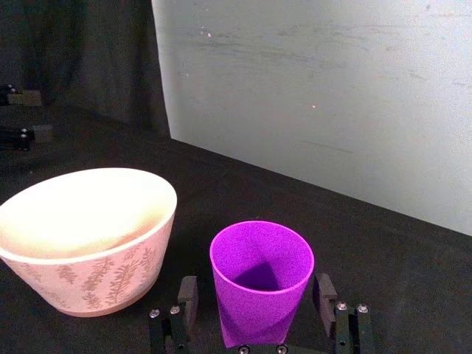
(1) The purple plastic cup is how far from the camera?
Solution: 21.9 centimetres.
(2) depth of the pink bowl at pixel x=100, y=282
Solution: 19.5 centimetres.
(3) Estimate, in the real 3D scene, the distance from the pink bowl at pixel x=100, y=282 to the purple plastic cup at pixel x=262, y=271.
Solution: 11.4 centimetres.
